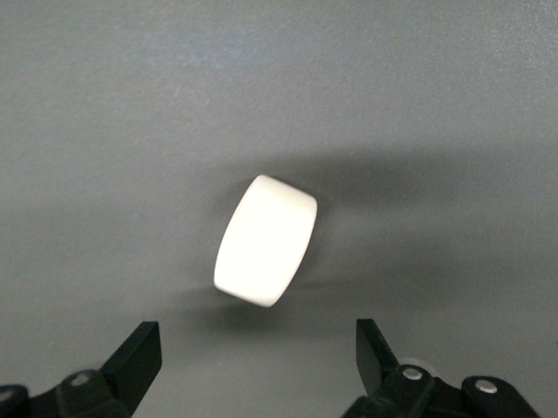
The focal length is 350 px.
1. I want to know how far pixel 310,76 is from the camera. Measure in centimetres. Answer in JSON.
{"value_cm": 17.2}
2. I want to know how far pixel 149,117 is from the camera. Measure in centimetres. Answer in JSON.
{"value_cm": 17.8}
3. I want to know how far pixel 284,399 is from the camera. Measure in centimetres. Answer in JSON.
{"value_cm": 21.8}
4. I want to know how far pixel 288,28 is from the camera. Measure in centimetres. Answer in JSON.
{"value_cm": 16.7}
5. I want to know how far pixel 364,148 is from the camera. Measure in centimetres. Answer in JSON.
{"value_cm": 18.0}
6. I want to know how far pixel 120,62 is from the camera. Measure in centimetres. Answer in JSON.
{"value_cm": 17.2}
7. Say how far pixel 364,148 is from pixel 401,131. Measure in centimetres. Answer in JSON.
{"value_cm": 2.1}
